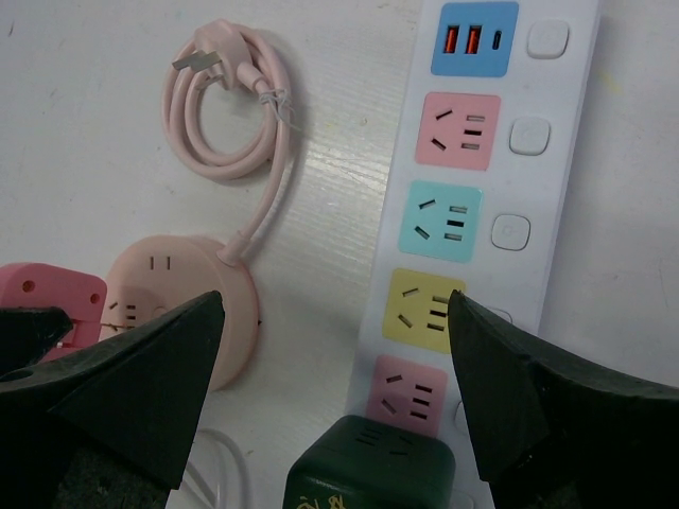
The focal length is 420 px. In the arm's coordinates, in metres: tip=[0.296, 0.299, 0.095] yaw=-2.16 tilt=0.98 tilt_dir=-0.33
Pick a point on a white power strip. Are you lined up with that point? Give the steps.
White power strip: at (562, 181)
Where the gripper would land, going straight down: (378, 297)
Gap right in the picture ≈ 0.081 m
Gap up in the picture ≈ 0.050 m
Picture right, in the arm's axes = (cos(yaw), sin(yaw)) = (cos(-2.16), sin(-2.16)) = (-0.556, -0.831)
Picture up, in the arm's axes = (-sin(yaw), cos(yaw)) = (0.831, -0.556)
Move = gap right × picture right + gap up × picture up = 0.081 × (-0.556, -0.831) + 0.050 × (0.831, -0.556) = (-0.003, -0.095) m
Target = tip + move = (0.296, 0.299) + (-0.003, -0.095) = (0.293, 0.204) m
Distance to move = √((-0.003)² + (-0.095)²) = 0.095 m
Lined up (within 0.02 m)? 0.095 ≥ 0.02, so no
